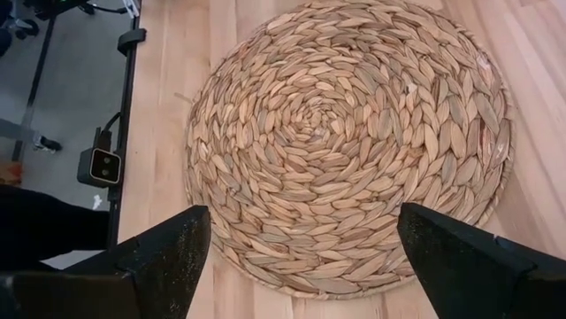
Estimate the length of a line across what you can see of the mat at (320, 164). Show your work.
Physical size: about 36.7 cm
Edges: (215, 247), (477, 43)
Size in the image = sqrt((477 - 215)^2 + (247 - 43)^2) = 332 px
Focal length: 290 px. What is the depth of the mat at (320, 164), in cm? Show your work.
Depth = focal length * physical size / size in the image = 290 * 36.7 / 332 = 32.1 cm
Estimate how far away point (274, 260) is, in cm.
30.2
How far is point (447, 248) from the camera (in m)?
0.078
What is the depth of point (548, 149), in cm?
26.2
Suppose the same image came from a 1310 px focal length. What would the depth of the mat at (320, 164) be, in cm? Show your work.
Depth = focal length * physical size / size in the image = 1310 * 36.7 / 332 = 144.8 cm
